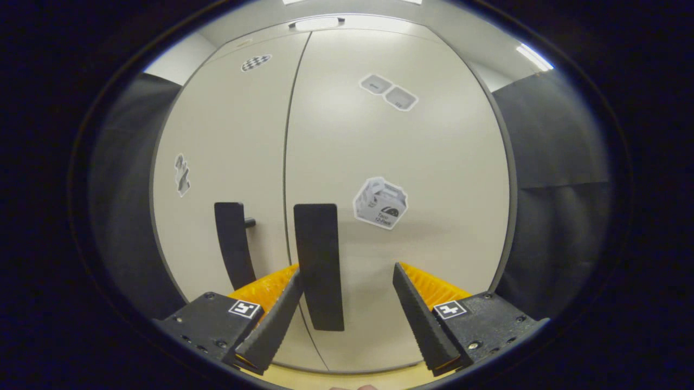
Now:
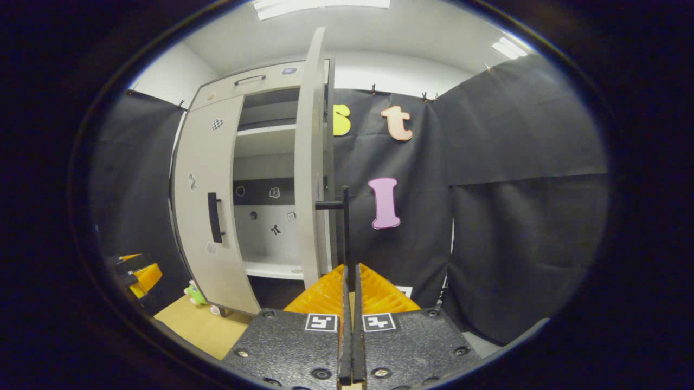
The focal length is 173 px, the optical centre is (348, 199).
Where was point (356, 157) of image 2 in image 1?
hidden
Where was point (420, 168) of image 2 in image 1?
hidden
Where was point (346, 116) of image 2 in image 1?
hidden
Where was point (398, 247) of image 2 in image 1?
hidden
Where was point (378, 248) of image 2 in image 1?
hidden
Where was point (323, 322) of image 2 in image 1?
on the gripper
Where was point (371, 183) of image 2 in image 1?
hidden
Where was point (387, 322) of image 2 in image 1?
on the gripper
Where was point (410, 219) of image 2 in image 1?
hidden
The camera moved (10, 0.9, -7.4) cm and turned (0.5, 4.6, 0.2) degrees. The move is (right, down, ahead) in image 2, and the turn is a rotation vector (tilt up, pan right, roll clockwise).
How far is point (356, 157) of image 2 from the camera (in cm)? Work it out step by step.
Same point in image 1: hidden, so can't triangulate
Depth: about 34.4 cm
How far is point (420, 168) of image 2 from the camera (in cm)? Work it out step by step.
Same point in image 1: hidden, so can't triangulate
Depth: about 34.7 cm
